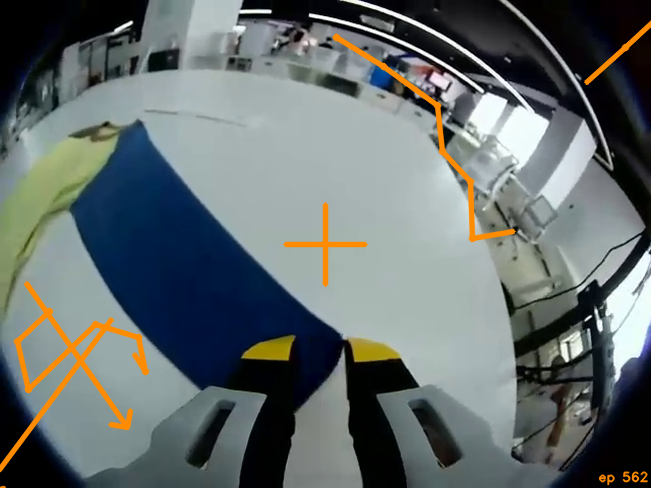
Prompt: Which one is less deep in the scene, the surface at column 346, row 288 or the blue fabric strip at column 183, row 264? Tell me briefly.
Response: Should be the blue fabric strip at column 183, row 264.

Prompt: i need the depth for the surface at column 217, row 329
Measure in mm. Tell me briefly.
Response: Depth: 112 millimeters.

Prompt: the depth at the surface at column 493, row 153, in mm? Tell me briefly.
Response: Close to 1376 millimeters.

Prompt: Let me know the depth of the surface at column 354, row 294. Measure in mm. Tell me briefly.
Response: Its depth is about 163 millimeters.

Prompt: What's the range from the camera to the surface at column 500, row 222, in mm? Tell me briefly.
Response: Roughly 2575 millimeters.

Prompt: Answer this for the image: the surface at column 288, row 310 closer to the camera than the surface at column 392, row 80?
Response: yes

